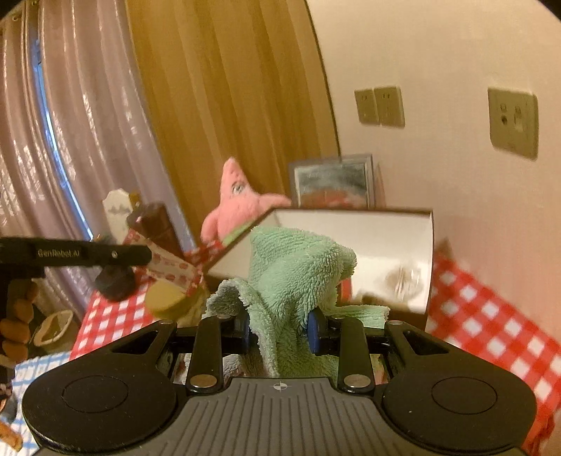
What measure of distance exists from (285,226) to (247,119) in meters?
0.319

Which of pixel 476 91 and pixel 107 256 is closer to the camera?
pixel 107 256

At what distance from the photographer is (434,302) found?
1.237 feet

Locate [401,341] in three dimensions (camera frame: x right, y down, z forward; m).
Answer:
(0.039, 0.031, 0.073)

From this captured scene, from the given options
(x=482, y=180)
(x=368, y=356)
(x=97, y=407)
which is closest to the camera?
(x=97, y=407)

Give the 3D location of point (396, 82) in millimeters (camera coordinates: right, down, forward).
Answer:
(235, -323, 420)

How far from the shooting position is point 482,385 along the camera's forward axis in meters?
0.044

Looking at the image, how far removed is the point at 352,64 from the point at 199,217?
58.6 cm

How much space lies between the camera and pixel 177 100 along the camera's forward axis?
573 mm

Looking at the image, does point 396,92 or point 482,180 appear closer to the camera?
point 482,180

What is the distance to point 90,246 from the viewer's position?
0.155 meters

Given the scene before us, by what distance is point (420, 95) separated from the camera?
14.86 inches

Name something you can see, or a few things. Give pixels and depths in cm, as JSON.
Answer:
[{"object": "yellow-lidded jar", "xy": [168, 299], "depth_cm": 33.7}, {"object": "open brown box", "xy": [396, 245], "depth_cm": 47.2}, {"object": "fluffy mint-green towel", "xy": [298, 270], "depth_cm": 12.0}]

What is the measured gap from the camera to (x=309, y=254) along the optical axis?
0.124 m

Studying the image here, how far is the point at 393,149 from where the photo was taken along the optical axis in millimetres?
526

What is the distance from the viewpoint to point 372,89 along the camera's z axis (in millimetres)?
496

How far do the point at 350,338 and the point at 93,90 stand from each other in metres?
1.715

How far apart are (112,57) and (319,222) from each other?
152.6 centimetres
